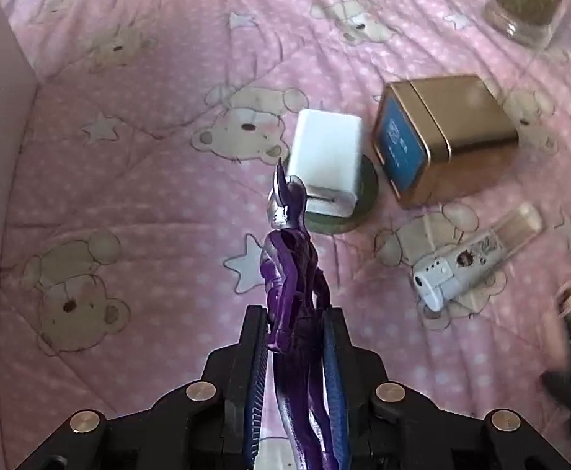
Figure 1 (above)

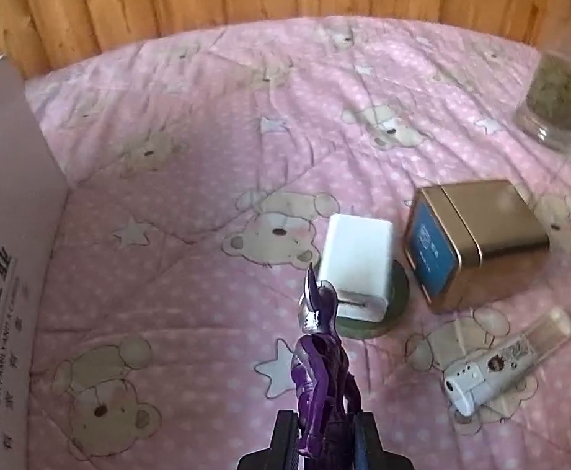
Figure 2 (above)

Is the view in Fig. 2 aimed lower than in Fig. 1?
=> no
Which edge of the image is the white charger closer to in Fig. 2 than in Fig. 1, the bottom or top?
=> bottom
